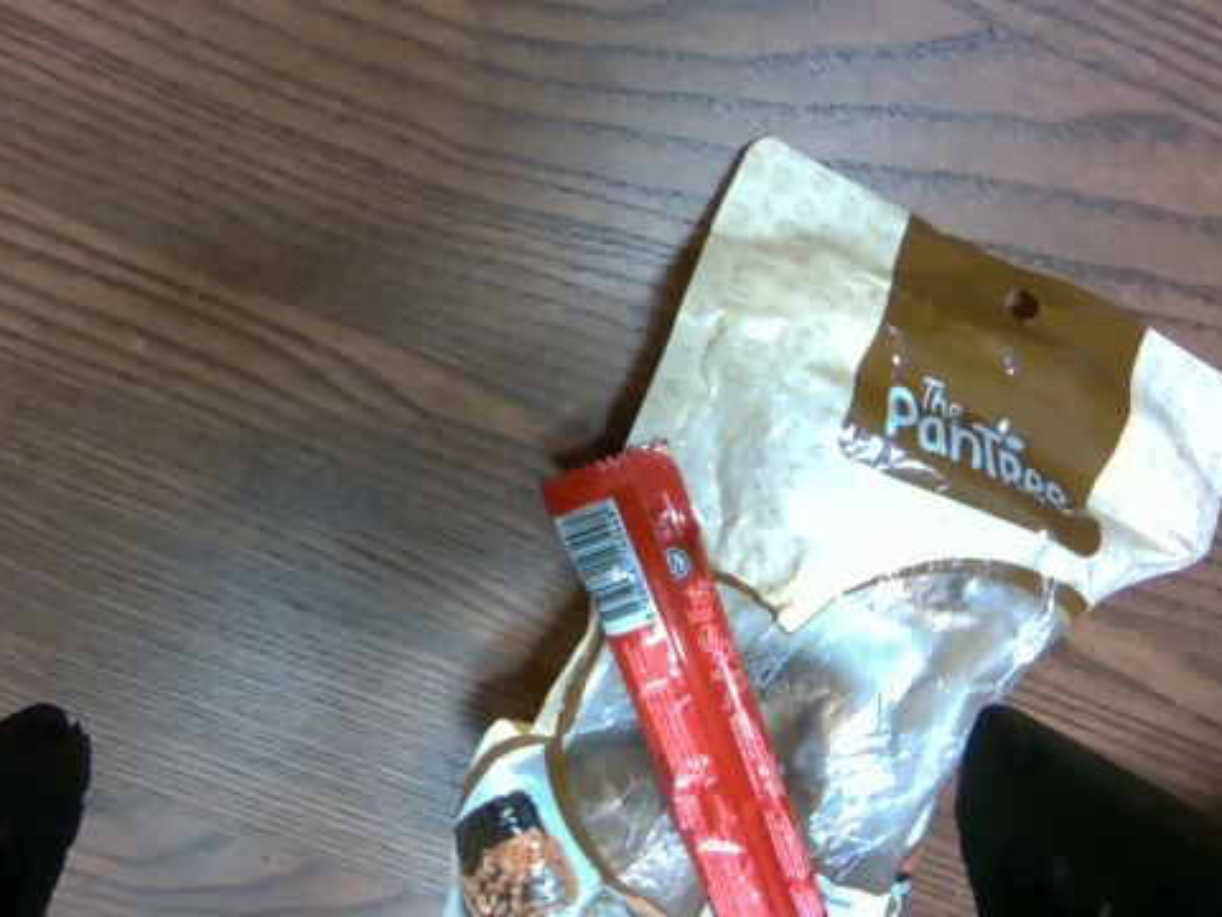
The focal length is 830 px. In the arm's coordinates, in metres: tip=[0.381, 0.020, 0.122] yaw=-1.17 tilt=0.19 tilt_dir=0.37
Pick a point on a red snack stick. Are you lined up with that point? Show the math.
Red snack stick: pixel (619, 505)
Spot straight below the gripper: (500, 461)
Offset right in the picture: about 0.029 m
Offset up in the picture: about -0.004 m
Picture right, in the arm's axes = (cos(yaw), sin(yaw)) = (cos(-1.17), sin(-1.17)) = (0.390, -0.921)
Picture up, in the arm's axes = (-sin(yaw), cos(yaw)) = (0.921, 0.390)
Move = offset right * picture right + offset up * picture up = 0.029 * (0.390, -0.921) + (-0.004) * (0.921, 0.390) = (0.008, -0.028) m
New position = tip + move = (0.381, 0.020) + (0.008, -0.028) = (0.389, -0.008) m
Distance to move = sqrt(0.008^2 + (-0.028)^2) = 0.029 m
Lined up (within 0.02 m)? 0.029 >= 0.02, so no
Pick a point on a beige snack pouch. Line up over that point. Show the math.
Beige snack pouch: pixel (958, 447)
Spot straight below the gripper: (500, 461)
Offset right in the picture: about 0.107 m
Offset up in the picture: about 0.011 m
Picture right, in the arm's axes = (cos(yaw), sin(yaw)) = (cos(-1.17), sin(-1.17)) = (0.390, -0.921)
Picture up, in the arm's axes = (-sin(yaw), cos(yaw)) = (0.921, 0.390)
Move = offset right * picture right + offset up * picture up = 0.107 * (0.390, -0.921) + 0.011 * (0.921, 0.390) = (0.052, -0.094) m
New position = tip + move = (0.381, 0.020) + (0.052, -0.094) = (0.433, -0.074) m
Distance to move = sqrt(0.052^2 + (-0.094)^2) = 0.107 m
Lined up before moving (within 0.02 m)? 0.107 >= 0.02, so no
